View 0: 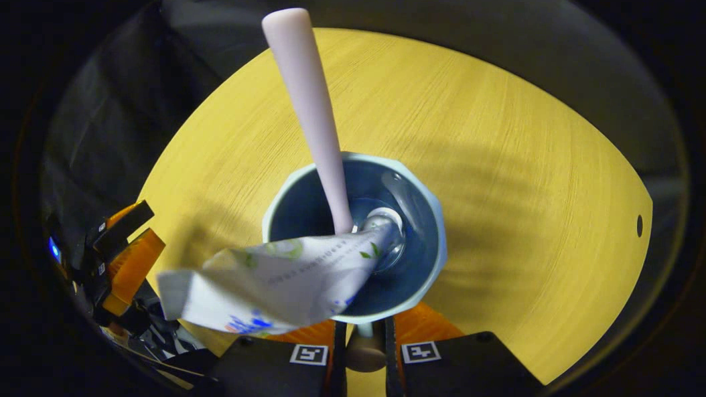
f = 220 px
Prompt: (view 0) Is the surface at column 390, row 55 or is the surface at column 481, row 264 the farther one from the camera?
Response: surface at column 390, row 55

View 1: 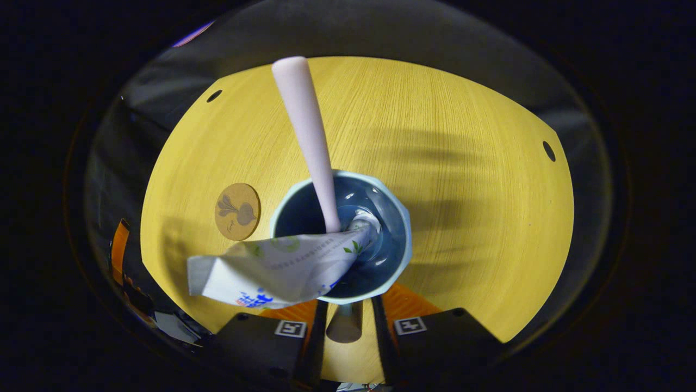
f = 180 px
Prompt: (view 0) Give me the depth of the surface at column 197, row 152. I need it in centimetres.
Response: 26.7

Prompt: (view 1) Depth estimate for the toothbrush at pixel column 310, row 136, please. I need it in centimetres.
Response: 5.5

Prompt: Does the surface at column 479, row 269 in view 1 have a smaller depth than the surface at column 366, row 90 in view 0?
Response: Yes

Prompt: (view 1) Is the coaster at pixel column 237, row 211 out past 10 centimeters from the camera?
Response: Yes

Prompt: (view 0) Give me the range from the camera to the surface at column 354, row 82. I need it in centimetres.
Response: 24.6

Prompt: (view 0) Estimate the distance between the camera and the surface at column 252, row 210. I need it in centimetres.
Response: 22.1

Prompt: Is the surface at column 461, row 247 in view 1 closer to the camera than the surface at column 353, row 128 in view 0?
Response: Yes

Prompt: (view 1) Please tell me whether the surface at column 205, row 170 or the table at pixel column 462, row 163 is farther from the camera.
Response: surface at column 205, row 170

